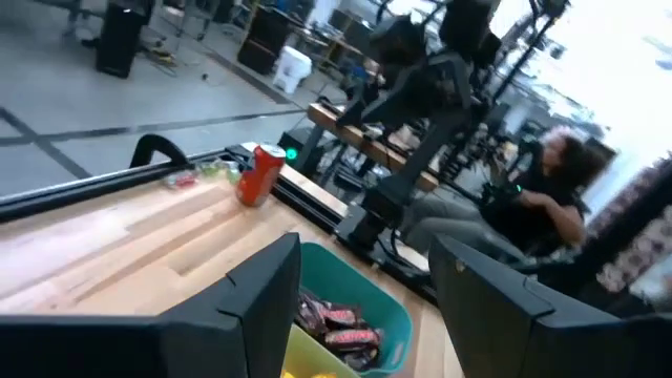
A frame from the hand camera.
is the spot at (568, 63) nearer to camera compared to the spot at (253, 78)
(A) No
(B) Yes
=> (B) Yes
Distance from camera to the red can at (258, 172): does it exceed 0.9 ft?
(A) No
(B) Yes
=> (B) Yes
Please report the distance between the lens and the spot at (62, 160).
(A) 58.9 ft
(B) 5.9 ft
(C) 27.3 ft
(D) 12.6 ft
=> (B) 5.9 ft
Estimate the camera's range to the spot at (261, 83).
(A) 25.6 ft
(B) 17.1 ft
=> (B) 17.1 ft
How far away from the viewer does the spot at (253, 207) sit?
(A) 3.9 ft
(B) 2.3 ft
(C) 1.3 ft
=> (B) 2.3 ft
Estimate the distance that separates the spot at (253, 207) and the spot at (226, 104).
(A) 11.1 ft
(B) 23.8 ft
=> (A) 11.1 ft
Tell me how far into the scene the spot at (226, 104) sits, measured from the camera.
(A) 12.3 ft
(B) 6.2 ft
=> (A) 12.3 ft
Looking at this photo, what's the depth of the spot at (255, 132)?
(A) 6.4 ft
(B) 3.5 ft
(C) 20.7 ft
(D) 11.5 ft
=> (D) 11.5 ft
